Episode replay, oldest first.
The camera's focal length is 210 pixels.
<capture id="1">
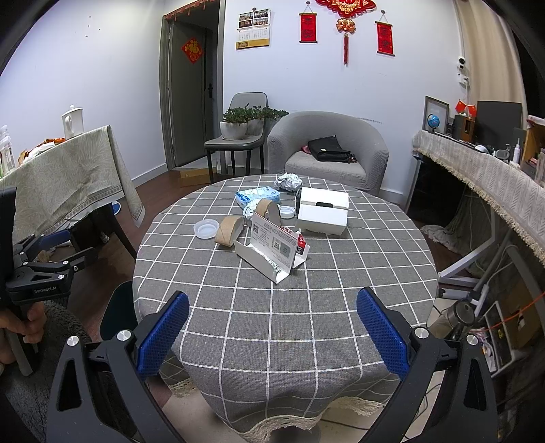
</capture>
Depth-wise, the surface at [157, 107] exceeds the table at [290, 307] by 5.3 feet.
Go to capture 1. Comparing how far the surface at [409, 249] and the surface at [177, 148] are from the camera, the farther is the surface at [177, 148].
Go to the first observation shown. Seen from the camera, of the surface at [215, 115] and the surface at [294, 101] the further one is the surface at [215, 115].
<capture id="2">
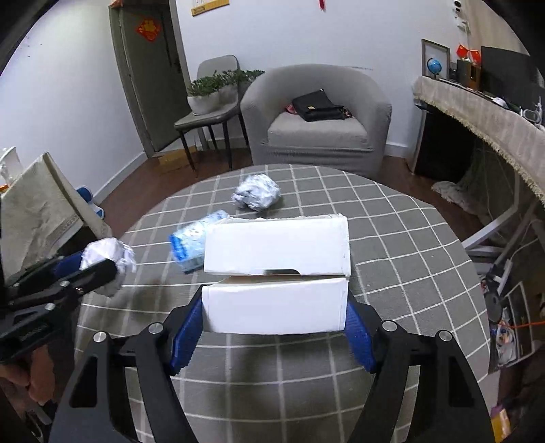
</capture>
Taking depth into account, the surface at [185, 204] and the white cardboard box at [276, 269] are 0.8 feet apart.
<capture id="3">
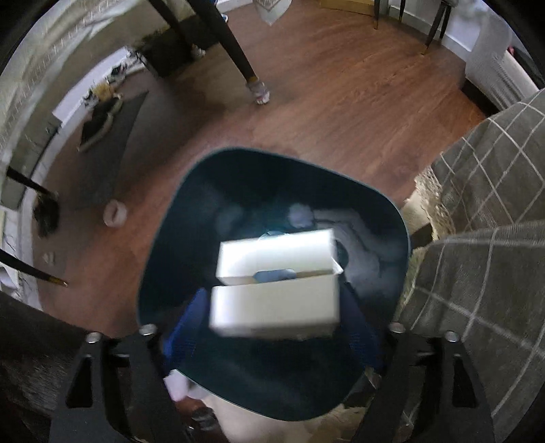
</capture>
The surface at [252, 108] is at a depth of 1.8 feet.
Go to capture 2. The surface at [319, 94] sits 3.6 feet from the camera.
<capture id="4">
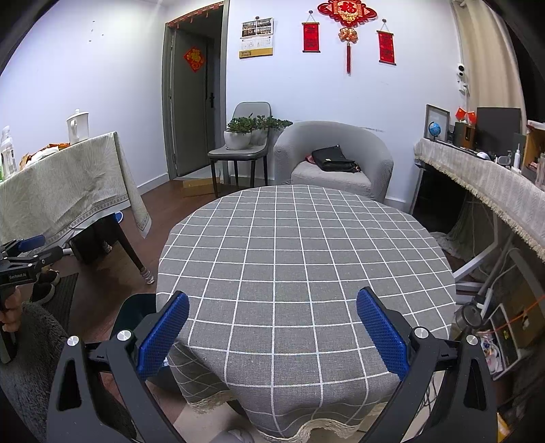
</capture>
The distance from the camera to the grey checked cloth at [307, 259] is 0.9 feet.
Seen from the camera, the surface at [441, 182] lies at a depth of 3.8 feet.
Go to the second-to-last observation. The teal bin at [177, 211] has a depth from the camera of 0.7 feet.
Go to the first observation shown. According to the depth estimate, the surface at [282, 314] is 0.7 feet from the camera.
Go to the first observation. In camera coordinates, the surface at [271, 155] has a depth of 3.8 feet.
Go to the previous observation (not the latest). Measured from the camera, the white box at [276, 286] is 0.3 feet away.
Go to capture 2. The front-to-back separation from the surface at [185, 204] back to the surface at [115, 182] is 4.5 feet.
